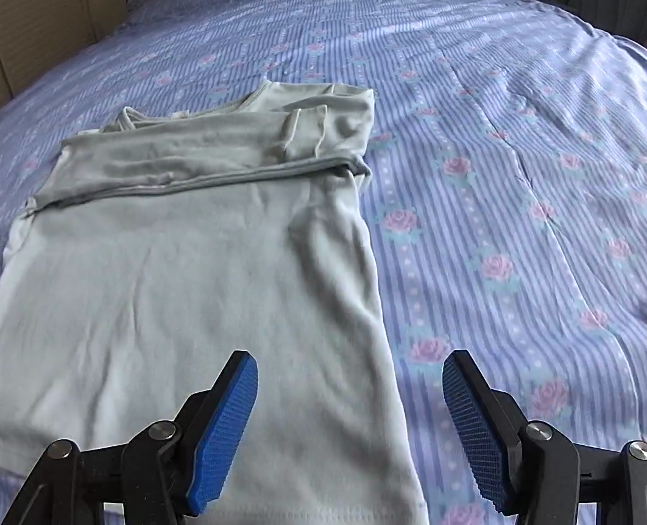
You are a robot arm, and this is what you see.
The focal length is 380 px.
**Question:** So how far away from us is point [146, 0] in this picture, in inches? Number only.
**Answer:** 51

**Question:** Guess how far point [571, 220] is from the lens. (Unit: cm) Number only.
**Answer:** 22

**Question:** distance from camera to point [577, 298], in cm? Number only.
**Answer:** 19

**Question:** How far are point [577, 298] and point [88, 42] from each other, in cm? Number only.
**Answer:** 266

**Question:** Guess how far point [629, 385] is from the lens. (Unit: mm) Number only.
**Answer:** 140

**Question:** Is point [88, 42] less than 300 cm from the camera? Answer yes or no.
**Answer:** yes

